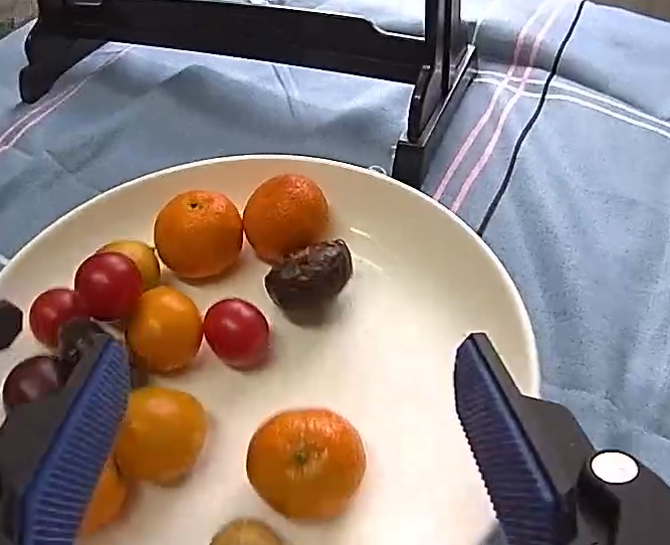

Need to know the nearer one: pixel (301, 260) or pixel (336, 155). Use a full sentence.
For pixel (301, 260) versus pixel (336, 155), closer to the camera is pixel (301, 260).

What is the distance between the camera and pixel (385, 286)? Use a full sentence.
The camera is separated from pixel (385, 286) by 299 mm.

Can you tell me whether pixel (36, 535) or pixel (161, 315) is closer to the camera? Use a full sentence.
Of pixel (36, 535) and pixel (161, 315), the camera is closer to pixel (36, 535).

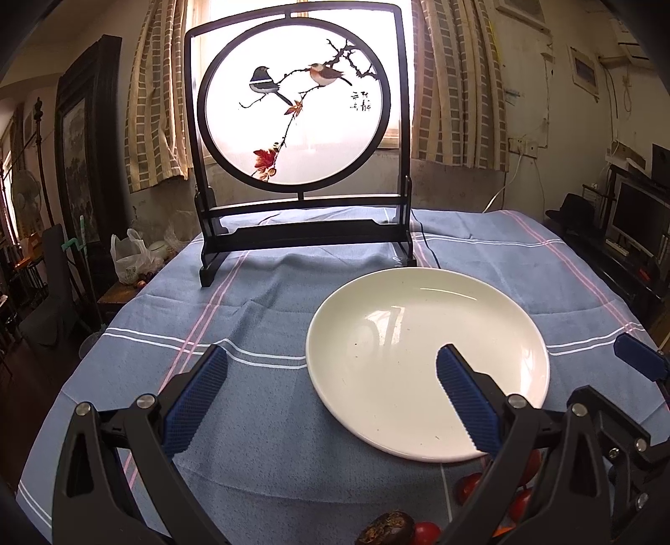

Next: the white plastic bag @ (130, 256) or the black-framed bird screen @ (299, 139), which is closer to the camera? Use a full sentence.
Comparing how far the white plastic bag @ (130, 256) and the black-framed bird screen @ (299, 139) are from the camera, the nearer is the black-framed bird screen.

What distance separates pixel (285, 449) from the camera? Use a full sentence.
The camera is separated from pixel (285, 449) by 173 mm.

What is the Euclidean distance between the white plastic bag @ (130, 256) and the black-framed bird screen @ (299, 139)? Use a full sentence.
In the real scene, the white plastic bag @ (130, 256) and the black-framed bird screen @ (299, 139) are separated by 1006 mm, point to point.

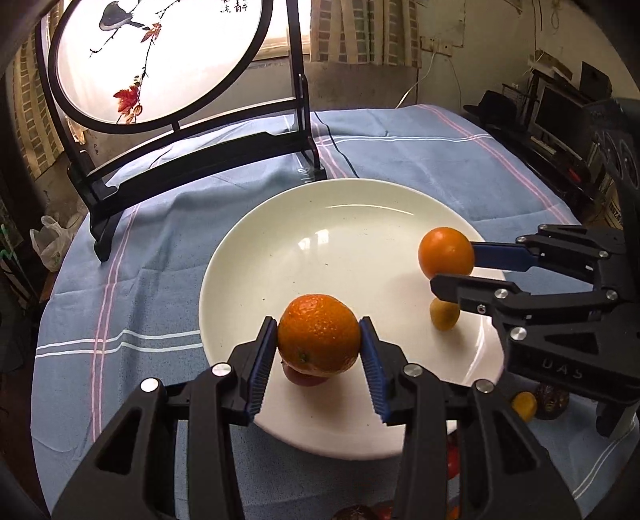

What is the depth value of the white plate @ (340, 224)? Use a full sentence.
The white plate @ (340, 224) is at a depth of 252 mm.

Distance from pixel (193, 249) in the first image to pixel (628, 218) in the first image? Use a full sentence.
The direct distance between pixel (628, 218) in the first image and pixel (193, 249) in the first image works out to 242 mm.

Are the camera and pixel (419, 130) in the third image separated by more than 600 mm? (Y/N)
N.

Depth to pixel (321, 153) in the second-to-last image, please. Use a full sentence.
The camera is separated from pixel (321, 153) in the second-to-last image by 367 mm.

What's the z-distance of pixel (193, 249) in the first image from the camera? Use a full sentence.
From where the picture was taken, pixel (193, 249) in the first image is about 292 mm away.

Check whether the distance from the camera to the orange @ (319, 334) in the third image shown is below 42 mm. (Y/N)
N.

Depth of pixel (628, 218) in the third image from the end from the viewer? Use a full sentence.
The distance between the lens and pixel (628, 218) in the third image from the end is 331 mm.

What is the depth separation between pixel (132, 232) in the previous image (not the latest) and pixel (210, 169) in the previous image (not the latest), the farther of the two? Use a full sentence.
The range offset of pixel (210, 169) in the previous image (not the latest) beyond pixel (132, 232) in the previous image (not the latest) is 162 mm.

